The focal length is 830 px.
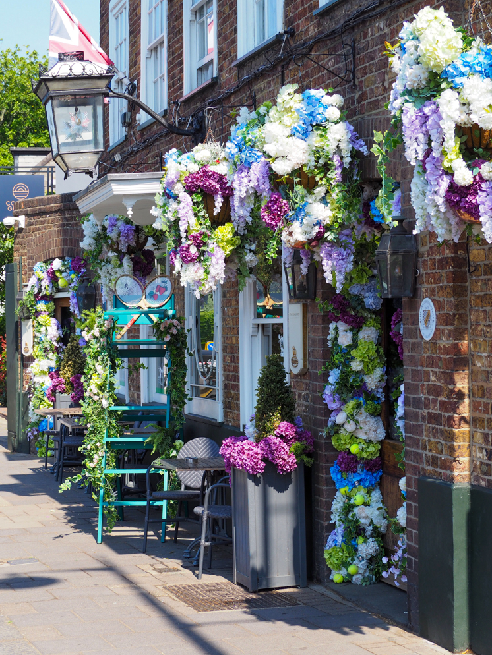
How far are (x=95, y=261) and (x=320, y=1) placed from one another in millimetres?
4576

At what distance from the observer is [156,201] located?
6.28m

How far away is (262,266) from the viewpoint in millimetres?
6864

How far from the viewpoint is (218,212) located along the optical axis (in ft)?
20.1

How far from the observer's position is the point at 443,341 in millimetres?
4737

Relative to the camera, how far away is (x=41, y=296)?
14.0 meters

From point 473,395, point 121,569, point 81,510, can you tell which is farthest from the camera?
point 81,510

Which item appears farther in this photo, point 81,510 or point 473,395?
point 81,510

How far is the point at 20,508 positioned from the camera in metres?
9.36

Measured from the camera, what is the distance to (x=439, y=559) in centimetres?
471

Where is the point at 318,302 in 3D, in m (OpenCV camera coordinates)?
(0.53, -0.19, 6.14)

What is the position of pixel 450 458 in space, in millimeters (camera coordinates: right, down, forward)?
(1158, 740, 4698)

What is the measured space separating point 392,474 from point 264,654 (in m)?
1.71

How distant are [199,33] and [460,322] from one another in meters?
5.74

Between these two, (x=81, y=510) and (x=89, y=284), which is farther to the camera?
(x=89, y=284)

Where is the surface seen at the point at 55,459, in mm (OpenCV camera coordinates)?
(-2921, 2023, 12712)

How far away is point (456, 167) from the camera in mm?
3722

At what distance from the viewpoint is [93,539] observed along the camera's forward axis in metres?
7.83

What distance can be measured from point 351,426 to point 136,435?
3236 mm

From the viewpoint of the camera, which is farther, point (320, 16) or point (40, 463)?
point (40, 463)

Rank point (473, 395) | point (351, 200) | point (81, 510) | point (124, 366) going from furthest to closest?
point (124, 366)
point (81, 510)
point (351, 200)
point (473, 395)

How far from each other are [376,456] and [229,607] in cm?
148

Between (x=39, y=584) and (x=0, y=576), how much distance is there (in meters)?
0.45
